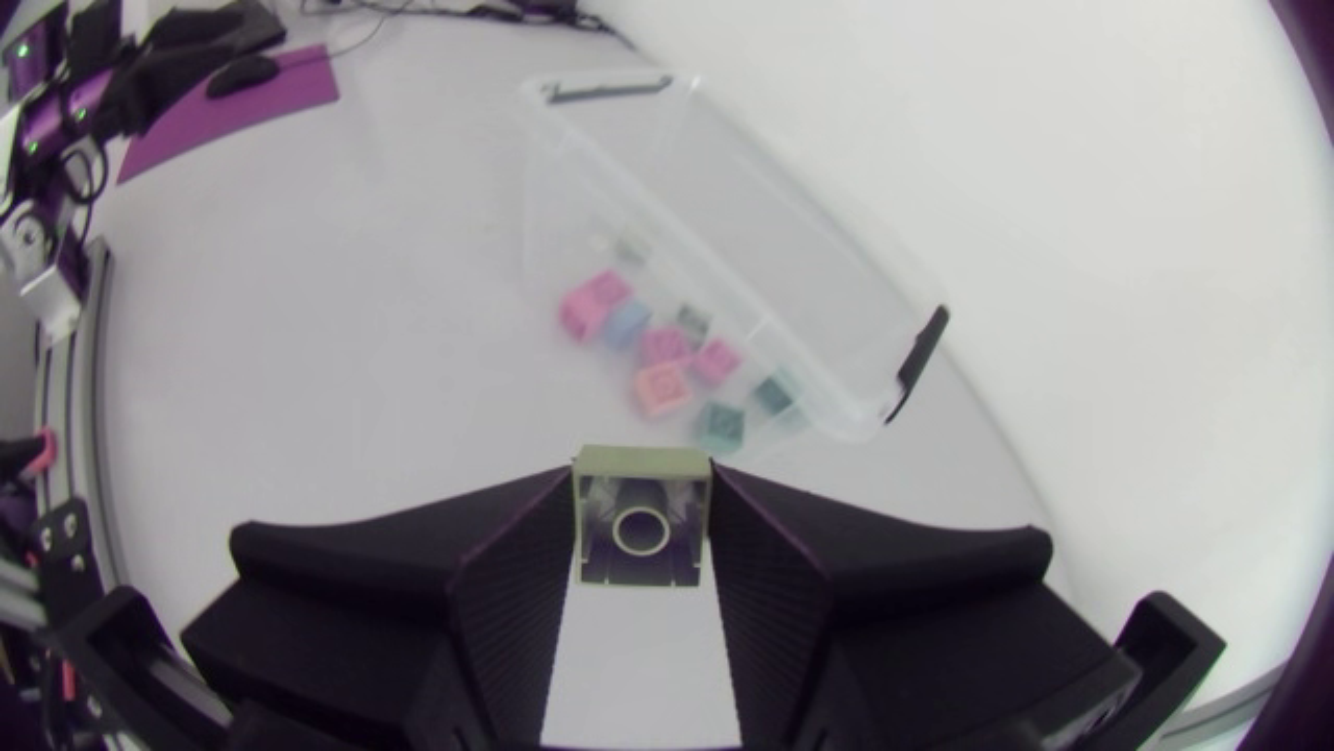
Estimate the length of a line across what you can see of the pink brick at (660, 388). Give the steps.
Real size ~ 3.7 cm
Endpoints: (638, 398), (684, 378)
Size in the image = sqrt((684 - 638)**2 + (398 - 378)**2) = 50 px
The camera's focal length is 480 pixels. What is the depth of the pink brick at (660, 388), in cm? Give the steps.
Depth = focal length * real size / size in the image = 480 * 3.7 / 50 = 35.5 cm
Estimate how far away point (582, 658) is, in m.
0.247
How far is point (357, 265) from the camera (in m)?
0.341
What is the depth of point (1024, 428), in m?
0.503
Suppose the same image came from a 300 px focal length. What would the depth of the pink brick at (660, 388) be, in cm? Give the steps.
Depth = focal length * real size / size in the image = 300 * 3.7 / 50 = 22.2 cm
